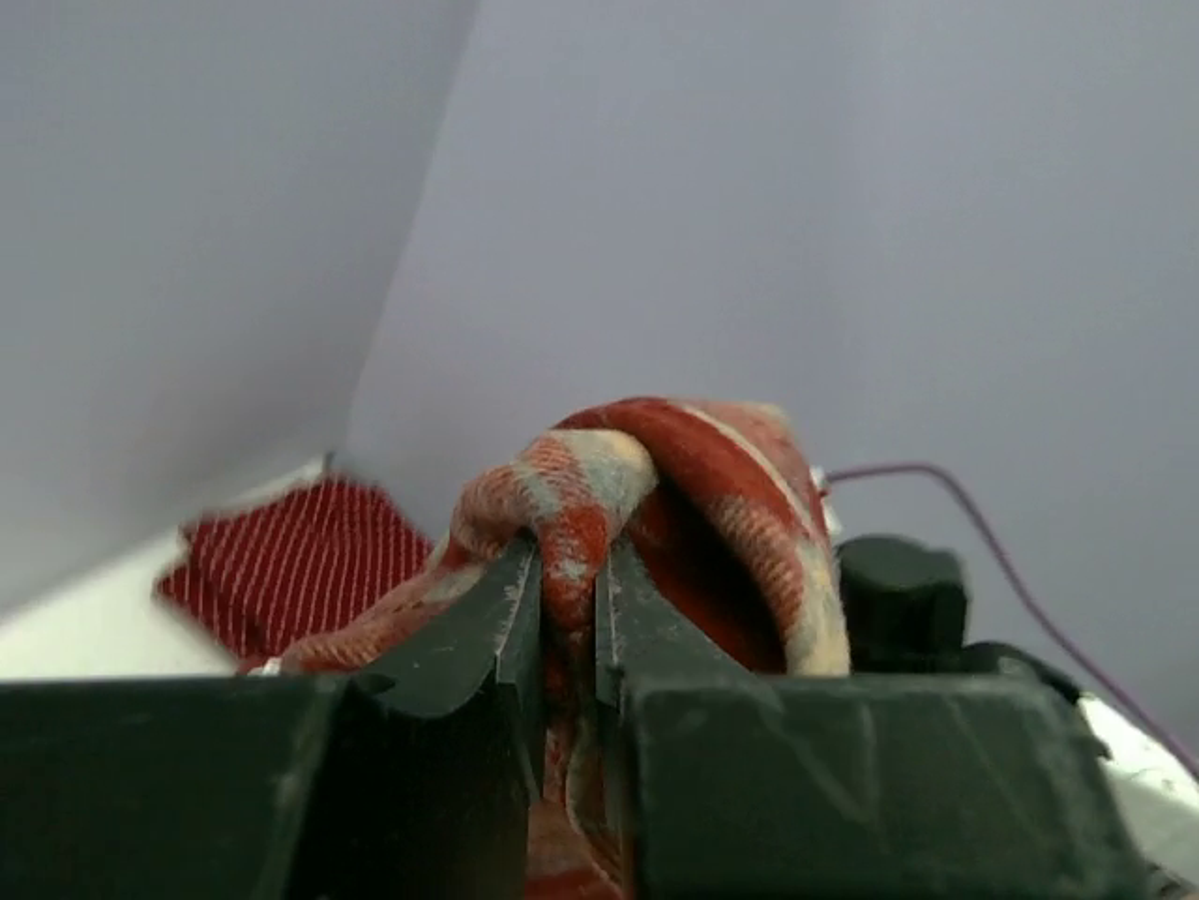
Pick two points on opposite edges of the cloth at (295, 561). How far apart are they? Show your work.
Real span: about 25.3 cm
Edge pixels: (185, 610), (399, 515)
Apparent span = sqrt((399 - 185)^2 + (610 - 515)^2) = 234 px
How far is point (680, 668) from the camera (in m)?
0.08
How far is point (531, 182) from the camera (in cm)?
75.4
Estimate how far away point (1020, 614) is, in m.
0.73
